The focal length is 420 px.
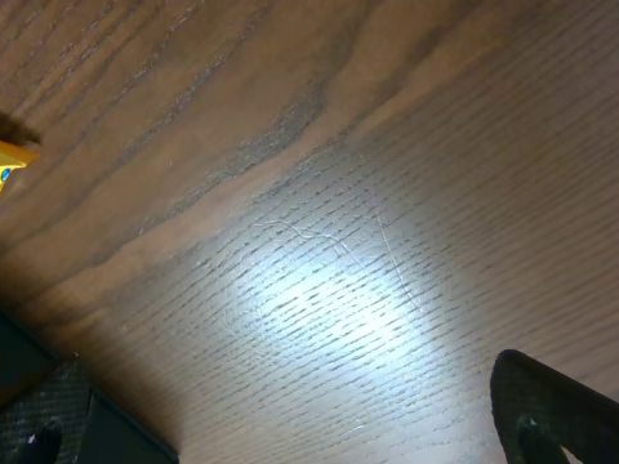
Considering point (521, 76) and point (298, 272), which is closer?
point (521, 76)

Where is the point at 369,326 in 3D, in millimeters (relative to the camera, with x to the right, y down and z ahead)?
(28, 45, 200)

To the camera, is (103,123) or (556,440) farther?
(103,123)

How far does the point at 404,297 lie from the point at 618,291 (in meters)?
0.093

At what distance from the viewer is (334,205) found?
17.3 cm

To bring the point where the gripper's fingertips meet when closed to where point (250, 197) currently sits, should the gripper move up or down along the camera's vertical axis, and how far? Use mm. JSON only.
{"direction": "up", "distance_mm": 48}

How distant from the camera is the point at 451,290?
0.625 ft

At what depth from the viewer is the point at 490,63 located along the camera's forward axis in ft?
0.489

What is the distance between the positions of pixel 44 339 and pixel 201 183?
0.124 meters

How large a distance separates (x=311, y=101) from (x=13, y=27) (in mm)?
110

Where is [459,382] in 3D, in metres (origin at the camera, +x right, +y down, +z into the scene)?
(0.075, 0.075, 0.215)

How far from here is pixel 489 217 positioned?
17.5 cm

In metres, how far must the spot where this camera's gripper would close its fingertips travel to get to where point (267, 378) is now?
0.128

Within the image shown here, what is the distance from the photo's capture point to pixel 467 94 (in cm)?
15.4

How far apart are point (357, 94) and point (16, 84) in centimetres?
12.9

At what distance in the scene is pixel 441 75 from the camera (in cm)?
15.1

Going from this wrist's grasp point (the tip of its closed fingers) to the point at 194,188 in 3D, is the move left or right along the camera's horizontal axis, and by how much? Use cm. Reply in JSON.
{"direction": "left", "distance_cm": 4.1}

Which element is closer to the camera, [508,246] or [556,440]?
[556,440]

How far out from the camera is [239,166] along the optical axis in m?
0.165

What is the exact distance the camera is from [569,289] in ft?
0.623

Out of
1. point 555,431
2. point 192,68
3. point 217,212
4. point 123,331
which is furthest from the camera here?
point 123,331

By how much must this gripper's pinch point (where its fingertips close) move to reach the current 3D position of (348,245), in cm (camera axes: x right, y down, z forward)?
(2.3, -2.9, 8.6)

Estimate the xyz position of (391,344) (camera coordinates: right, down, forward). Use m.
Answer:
(0.039, 0.054, 0.204)

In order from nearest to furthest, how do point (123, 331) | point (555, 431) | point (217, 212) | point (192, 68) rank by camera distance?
point (555, 431) → point (192, 68) → point (217, 212) → point (123, 331)

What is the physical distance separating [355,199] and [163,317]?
10.8 centimetres

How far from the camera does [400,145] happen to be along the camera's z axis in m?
0.162

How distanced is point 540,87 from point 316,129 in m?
0.081
